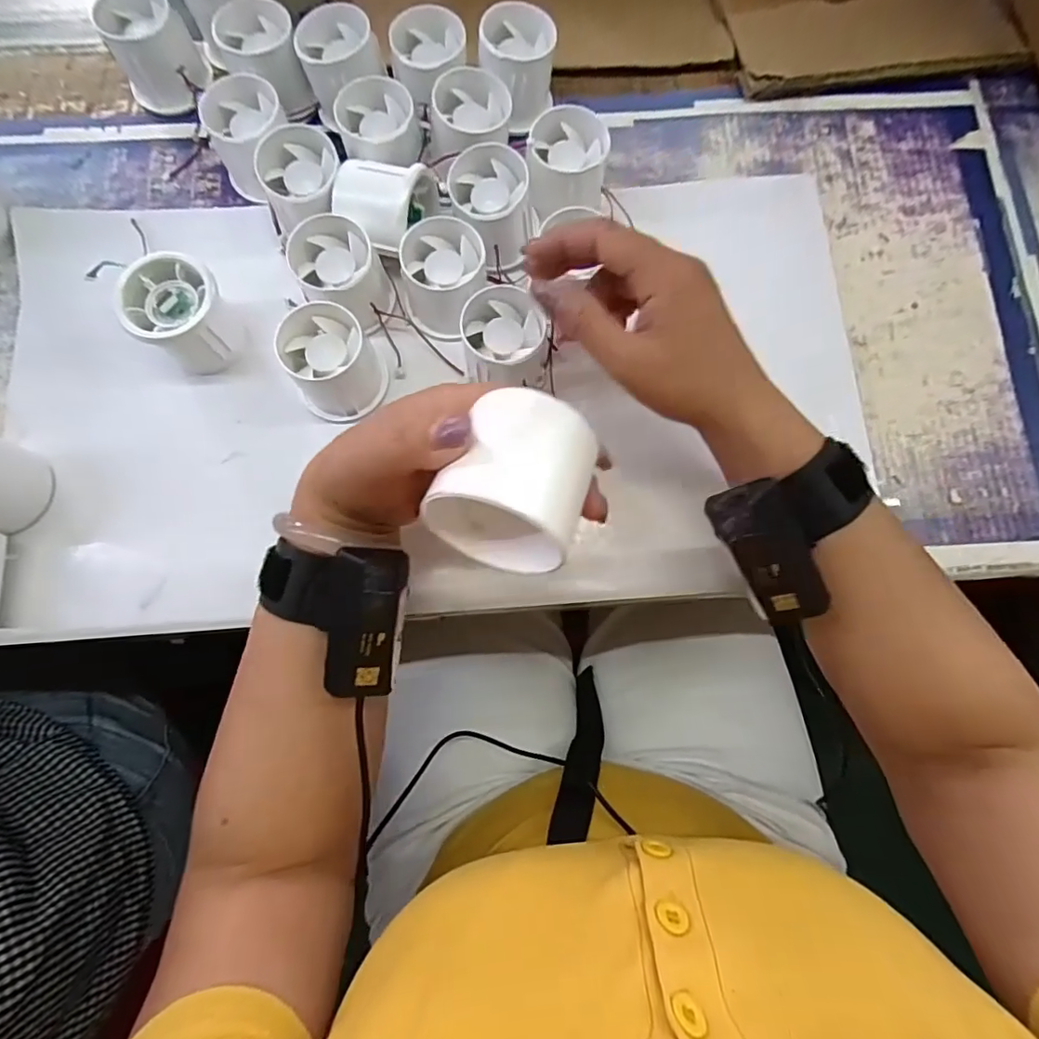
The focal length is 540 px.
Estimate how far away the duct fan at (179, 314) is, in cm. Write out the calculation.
Opposite edges: (123, 270), (242, 350)
Actual size: about 9.0 cm
Apparent size = sqrt((242 - 123)^2 + (350 - 270)^2) = 143 px
Depth = focal length * actual size / apparent size = 540 * 9.0 / 143 = 34.0 cm
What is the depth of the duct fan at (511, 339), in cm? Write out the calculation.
Opposite edges: (505, 284), (505, 386)
Actual size: about 6.5 cm
Apparent size = 386 - 284 = 102 px
Depth = focal length * actual size / apparent size = 540 * 6.5 / 102 = 34.4 cm
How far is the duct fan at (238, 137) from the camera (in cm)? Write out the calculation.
Opposite edges: (208, 87), (265, 202)
Actual size: about 8.7 cm
Apparent size = sqrt((265 - 208)^2 + (202 - 87)^2) = 128 px
Depth = focal length * actual size / apparent size = 540 * 8.7 / 128 = 36.7 cm
